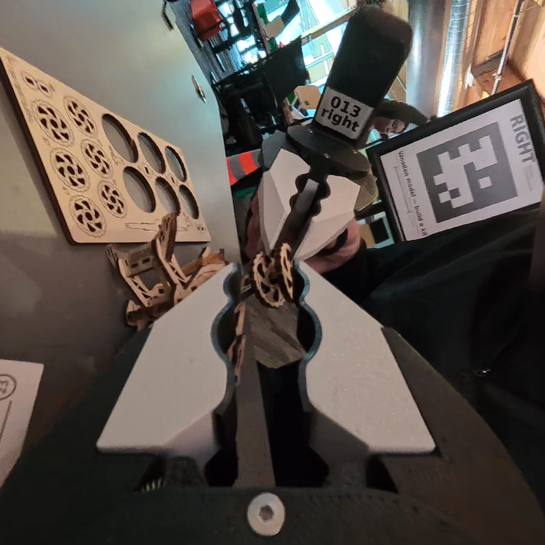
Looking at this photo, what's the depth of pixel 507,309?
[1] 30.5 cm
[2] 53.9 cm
1
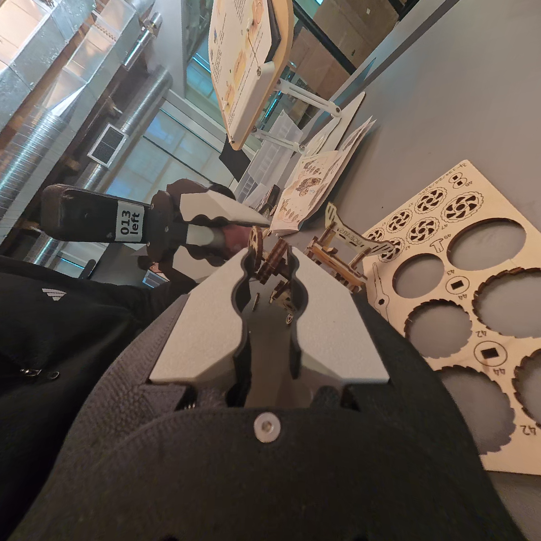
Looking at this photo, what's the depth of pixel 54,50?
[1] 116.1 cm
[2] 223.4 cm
2
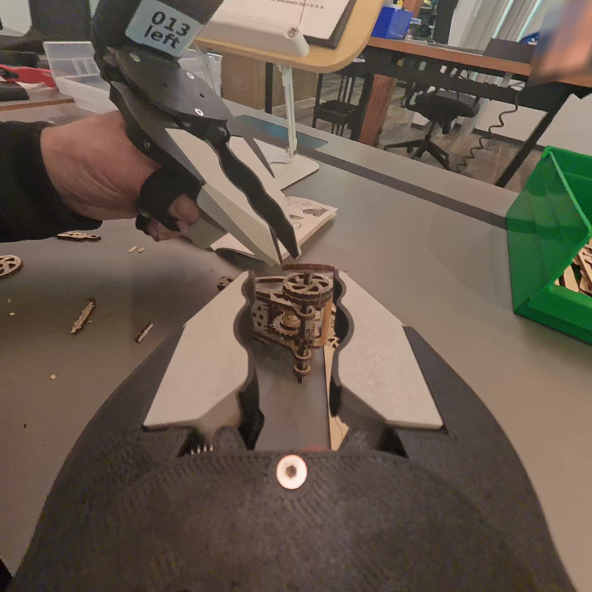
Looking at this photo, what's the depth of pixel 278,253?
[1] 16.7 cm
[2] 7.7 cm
1
